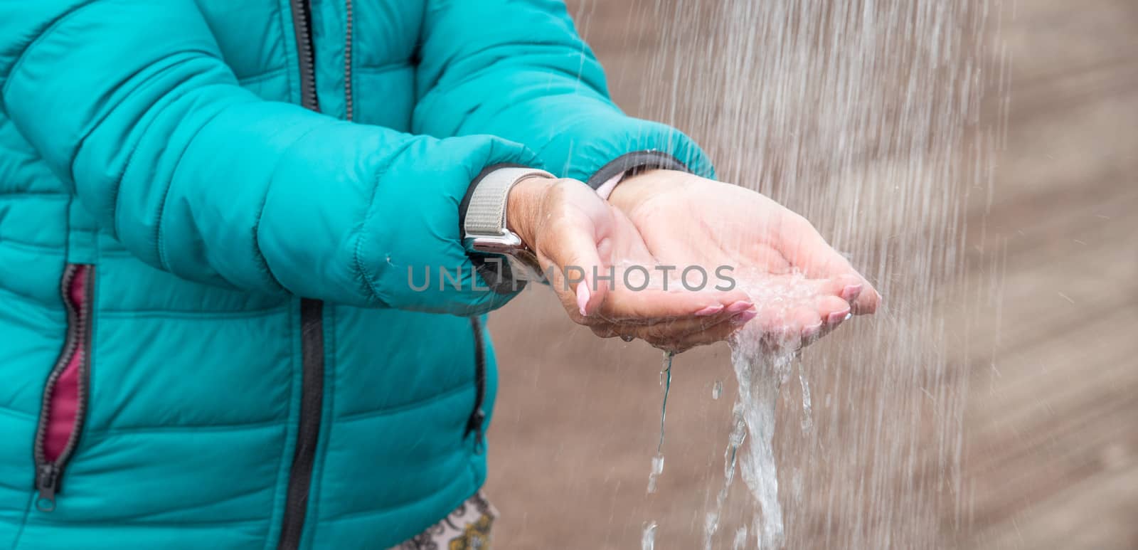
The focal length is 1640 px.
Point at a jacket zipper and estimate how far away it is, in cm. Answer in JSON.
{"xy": [82, 381], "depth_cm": 102.8}
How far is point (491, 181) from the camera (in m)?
0.967
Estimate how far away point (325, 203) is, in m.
0.953
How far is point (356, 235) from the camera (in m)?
0.950
